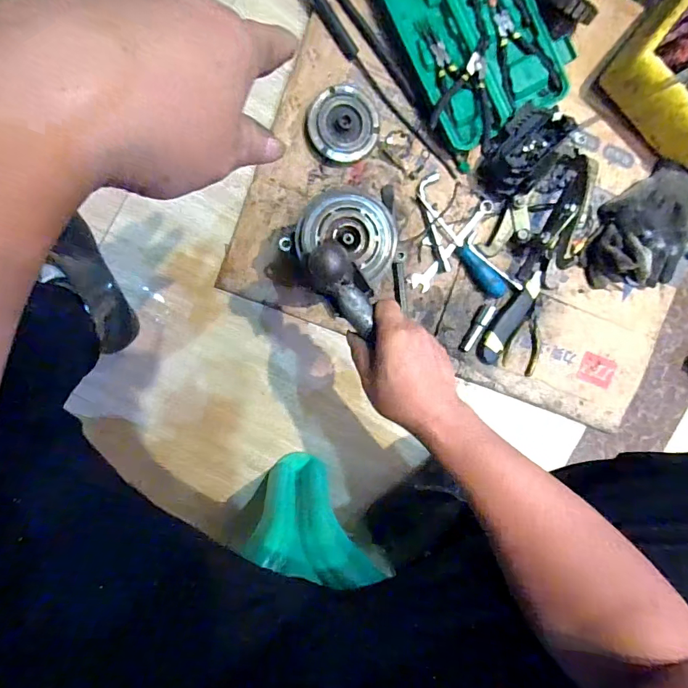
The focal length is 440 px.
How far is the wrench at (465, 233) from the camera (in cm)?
66.3
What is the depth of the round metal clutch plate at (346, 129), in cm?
62.5
